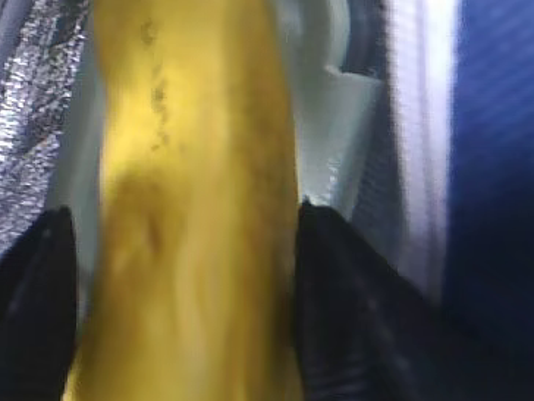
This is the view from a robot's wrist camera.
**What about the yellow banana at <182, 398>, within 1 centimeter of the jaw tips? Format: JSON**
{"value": false}

